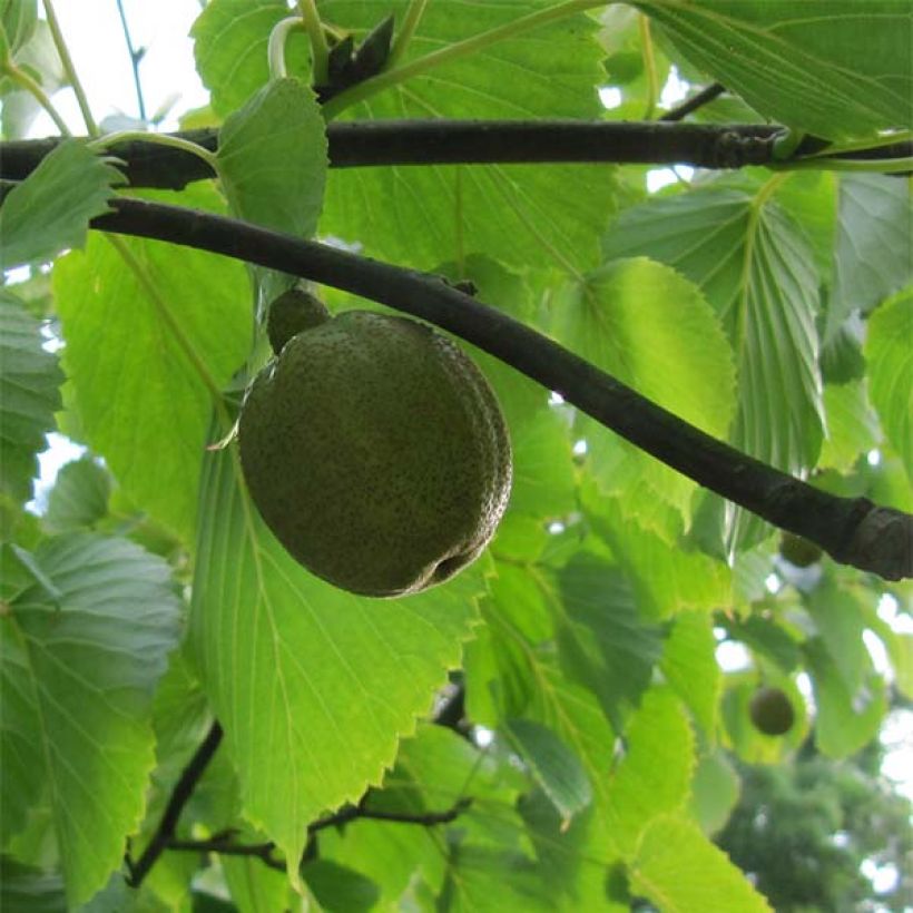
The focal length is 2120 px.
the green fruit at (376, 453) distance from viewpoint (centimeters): 24.1
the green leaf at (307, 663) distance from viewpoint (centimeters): 33.0
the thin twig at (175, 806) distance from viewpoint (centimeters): 38.7
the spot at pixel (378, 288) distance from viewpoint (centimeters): 22.7
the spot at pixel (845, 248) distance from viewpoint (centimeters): 36.3
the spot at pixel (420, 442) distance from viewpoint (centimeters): 24.3
